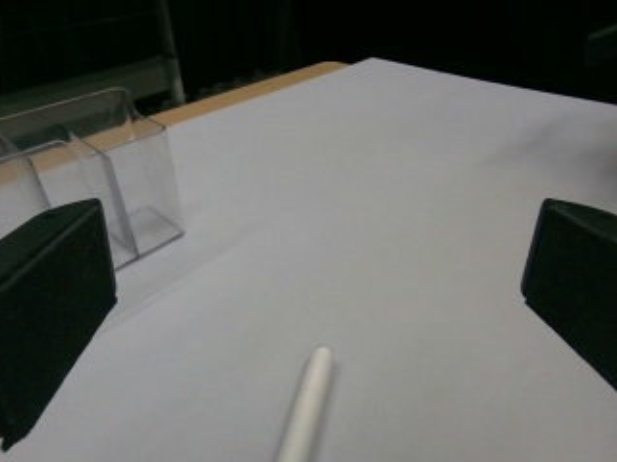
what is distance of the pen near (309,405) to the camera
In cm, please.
19.9cm
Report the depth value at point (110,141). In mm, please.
298mm
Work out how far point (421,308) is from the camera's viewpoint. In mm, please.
262mm
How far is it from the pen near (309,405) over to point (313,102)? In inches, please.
17.6in
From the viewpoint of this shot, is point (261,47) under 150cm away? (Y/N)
N
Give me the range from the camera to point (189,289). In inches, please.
11.0in
